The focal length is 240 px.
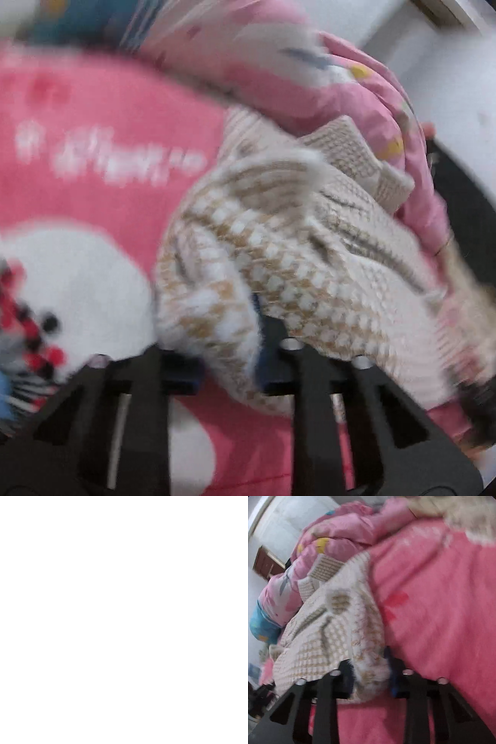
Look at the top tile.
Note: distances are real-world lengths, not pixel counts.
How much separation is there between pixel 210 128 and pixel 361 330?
0.28 meters

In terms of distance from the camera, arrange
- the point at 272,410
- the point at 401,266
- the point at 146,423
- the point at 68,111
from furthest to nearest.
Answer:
the point at 401,266 > the point at 68,111 > the point at 272,410 > the point at 146,423

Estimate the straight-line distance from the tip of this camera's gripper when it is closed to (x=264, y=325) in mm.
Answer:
35

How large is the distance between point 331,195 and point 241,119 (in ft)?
0.49

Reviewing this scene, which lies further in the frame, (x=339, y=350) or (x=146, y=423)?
(x=339, y=350)

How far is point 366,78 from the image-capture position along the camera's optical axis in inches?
16.12

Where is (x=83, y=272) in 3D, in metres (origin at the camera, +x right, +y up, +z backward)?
(-0.089, -0.014, -0.104)

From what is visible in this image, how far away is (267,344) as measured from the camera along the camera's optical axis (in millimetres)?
91

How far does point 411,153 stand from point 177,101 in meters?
0.53

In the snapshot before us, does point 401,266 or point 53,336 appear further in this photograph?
point 401,266

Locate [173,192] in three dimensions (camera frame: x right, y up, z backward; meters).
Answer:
(-0.059, 0.045, -0.177)

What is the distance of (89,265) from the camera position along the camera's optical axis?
10.9cm

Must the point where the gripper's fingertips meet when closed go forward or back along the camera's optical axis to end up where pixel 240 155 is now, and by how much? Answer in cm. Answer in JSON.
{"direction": "forward", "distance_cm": 7.6}

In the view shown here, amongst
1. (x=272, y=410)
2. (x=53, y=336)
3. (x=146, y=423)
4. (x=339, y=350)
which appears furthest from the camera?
(x=339, y=350)

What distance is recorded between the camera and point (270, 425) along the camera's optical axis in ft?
0.36

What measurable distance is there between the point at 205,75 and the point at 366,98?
1.104ft

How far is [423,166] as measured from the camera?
43.9 centimetres

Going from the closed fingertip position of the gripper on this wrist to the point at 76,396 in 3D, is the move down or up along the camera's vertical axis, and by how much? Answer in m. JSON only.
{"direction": "down", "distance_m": 0.017}

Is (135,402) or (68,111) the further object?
(68,111)

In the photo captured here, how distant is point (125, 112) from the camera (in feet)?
0.70

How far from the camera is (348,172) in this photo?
14.29 inches

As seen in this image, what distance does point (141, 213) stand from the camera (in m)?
0.15

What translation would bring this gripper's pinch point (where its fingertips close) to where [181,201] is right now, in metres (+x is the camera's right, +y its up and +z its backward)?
(-0.042, 0.069, -0.046)

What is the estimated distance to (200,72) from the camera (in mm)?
348

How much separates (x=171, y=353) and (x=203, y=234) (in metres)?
0.06

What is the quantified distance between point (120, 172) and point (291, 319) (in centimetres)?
16.2

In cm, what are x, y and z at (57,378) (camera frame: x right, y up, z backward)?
(-8.8, -6.3, -7.0)
